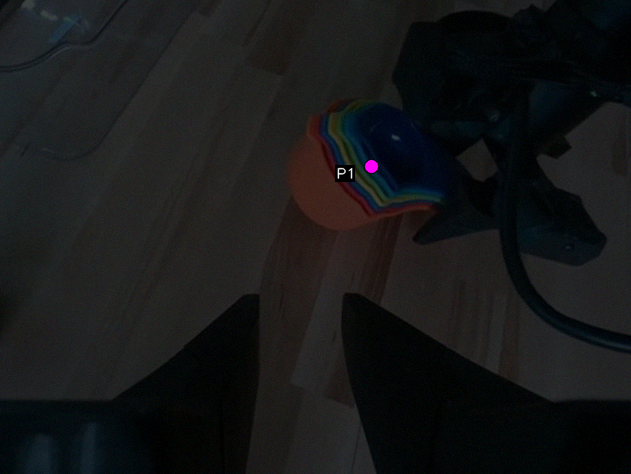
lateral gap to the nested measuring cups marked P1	51 mm right
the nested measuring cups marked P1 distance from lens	253 mm
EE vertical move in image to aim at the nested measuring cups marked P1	up
